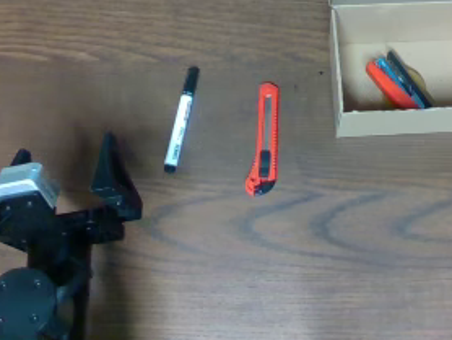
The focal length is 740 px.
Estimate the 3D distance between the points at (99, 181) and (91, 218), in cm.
3.6
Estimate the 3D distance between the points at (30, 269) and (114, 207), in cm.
12.3
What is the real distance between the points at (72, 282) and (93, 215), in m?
0.062
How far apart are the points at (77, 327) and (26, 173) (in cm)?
18.1
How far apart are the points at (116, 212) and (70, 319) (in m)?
0.121
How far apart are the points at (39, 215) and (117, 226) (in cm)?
7.3
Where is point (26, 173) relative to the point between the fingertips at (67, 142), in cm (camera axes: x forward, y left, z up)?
0.4, 4.2, -3.2
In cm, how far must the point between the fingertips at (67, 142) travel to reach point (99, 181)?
8.8
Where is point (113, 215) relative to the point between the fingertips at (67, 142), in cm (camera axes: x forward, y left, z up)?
-3.0, -5.4, -6.9
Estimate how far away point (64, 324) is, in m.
0.613
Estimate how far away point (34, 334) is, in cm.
56.9
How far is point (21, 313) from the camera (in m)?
0.576
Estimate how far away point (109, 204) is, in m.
0.696
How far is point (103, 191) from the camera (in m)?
0.683
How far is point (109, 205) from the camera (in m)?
0.699
